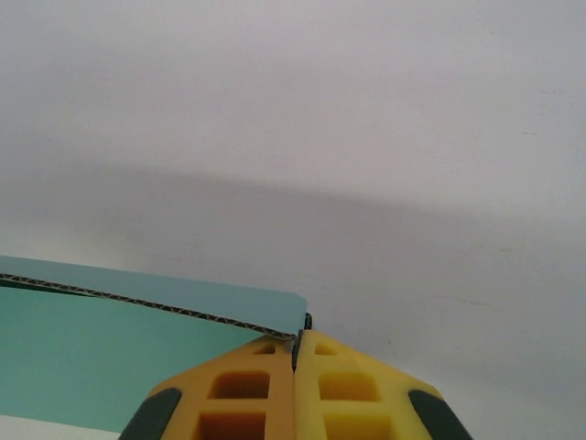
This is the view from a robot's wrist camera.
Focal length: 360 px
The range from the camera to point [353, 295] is 21 cm.
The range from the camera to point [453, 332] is 20 cm.
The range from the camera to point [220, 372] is 7 cm.
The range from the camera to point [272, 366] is 7 cm.
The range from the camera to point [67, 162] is 30 cm.
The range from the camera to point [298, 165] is 25 cm.
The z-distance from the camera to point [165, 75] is 31 cm.
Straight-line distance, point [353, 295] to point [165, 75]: 25 cm.
